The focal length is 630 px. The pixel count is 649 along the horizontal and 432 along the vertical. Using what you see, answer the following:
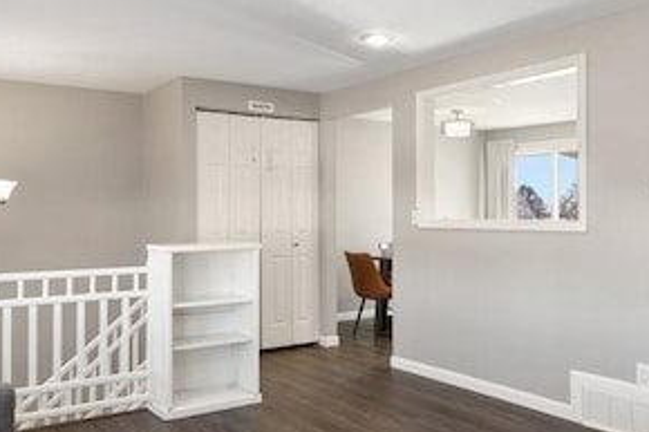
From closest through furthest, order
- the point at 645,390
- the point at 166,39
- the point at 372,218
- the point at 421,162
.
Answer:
the point at 645,390, the point at 166,39, the point at 421,162, the point at 372,218

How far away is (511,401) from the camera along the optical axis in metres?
4.23

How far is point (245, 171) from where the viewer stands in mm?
5719

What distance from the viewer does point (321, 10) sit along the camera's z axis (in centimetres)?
358

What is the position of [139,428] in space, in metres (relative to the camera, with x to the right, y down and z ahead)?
(-1.09, 1.26, 3.77)

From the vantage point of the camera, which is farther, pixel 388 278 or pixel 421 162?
pixel 388 278

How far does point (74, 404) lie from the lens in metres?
4.17

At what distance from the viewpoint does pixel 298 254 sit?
6032 millimetres

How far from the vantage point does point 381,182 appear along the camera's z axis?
806cm

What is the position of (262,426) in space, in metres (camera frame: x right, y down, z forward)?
(-0.37, 1.26, 3.79)

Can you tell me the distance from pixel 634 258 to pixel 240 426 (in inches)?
97.9

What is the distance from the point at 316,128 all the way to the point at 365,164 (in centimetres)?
191

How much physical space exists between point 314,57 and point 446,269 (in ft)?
6.15

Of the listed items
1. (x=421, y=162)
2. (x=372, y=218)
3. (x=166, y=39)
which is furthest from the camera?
(x=372, y=218)

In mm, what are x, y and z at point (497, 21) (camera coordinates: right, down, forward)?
(1057, -1185, 3805)

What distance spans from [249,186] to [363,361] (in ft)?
6.09

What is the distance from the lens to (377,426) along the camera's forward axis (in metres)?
3.78

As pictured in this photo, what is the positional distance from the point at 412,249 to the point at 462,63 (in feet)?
4.93

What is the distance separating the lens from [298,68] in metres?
5.01

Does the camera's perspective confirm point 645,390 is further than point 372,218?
No

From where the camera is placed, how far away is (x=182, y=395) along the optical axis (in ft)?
13.9

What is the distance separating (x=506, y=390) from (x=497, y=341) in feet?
1.08

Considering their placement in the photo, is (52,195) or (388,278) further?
(388,278)
